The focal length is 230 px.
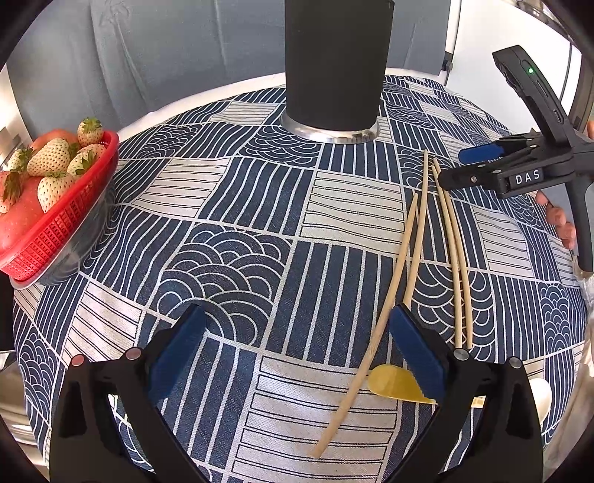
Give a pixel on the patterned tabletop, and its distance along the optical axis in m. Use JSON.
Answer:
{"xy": [230, 208], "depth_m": 0.160}

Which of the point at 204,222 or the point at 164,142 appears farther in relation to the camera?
the point at 164,142

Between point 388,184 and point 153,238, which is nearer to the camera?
point 153,238

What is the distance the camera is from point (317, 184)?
0.175 meters

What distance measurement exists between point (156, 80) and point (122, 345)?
1.267ft

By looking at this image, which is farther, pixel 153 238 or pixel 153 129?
pixel 153 129

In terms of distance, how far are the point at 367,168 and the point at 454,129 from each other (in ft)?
0.769

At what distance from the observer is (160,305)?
0.382ft

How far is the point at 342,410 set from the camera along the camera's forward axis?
0.086 m

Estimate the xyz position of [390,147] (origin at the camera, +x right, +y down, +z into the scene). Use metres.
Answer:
(0.100, -0.100, 0.215)

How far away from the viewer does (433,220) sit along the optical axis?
0.512 feet

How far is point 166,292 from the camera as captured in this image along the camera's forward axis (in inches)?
4.76

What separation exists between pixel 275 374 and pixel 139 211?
16.3 centimetres

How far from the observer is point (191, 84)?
29.9 cm

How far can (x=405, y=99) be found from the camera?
0.324m

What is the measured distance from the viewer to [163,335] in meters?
0.076

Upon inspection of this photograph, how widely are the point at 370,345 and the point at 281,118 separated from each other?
0.252 metres

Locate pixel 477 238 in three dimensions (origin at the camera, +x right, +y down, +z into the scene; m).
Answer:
(0.149, -0.003, 0.146)
